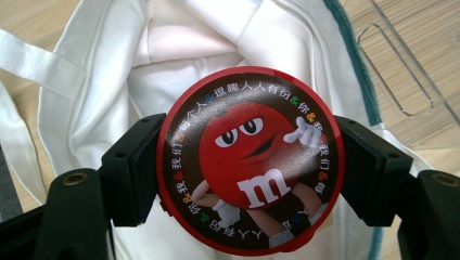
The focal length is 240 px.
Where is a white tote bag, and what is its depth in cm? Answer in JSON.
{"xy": [139, 47], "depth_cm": 22.2}
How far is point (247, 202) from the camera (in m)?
0.083
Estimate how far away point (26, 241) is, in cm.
5.9
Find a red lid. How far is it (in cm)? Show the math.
Position in the image: (250, 148)
Edge pixels: (156, 160), (343, 160)
Size in pixels = 343 - 156 = 187 px
Physical size ≈ 6.8 cm
Depth = focal length * physical size / size in pixels = 240 * 6.8 / 187 = 8.7 cm
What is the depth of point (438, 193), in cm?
6.2
